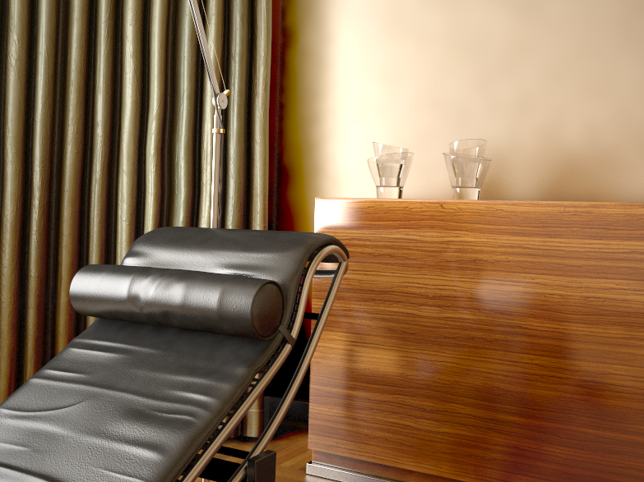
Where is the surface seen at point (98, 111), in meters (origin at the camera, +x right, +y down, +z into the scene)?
(-0.80, -0.47, 2.63)

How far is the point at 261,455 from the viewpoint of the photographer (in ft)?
5.12

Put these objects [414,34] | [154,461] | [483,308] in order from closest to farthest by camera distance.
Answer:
[154,461], [483,308], [414,34]

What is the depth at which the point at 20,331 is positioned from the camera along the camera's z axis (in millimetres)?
2646

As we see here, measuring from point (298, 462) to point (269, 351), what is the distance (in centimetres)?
104

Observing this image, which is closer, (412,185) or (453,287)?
(453,287)

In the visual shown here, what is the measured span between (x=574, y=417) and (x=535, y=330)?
0.25 meters

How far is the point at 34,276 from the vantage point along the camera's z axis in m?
2.58

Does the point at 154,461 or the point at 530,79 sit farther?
the point at 530,79

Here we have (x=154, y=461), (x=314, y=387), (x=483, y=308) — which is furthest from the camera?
(x=314, y=387)

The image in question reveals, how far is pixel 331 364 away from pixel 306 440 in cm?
54

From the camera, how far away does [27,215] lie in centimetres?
264

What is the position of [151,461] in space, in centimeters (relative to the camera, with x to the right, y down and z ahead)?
(-31, 41, 139)

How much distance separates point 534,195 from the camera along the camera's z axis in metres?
2.43

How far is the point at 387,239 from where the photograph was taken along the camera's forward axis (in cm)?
223

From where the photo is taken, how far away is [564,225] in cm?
195

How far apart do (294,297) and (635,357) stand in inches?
35.8

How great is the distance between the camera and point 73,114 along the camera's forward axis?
102 inches

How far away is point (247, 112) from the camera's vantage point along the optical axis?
279 centimetres

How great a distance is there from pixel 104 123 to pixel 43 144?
22 centimetres

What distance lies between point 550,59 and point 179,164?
53.7 inches

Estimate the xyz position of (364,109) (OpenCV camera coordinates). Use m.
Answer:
(0.16, -0.51, 2.76)

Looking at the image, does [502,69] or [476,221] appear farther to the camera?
[502,69]
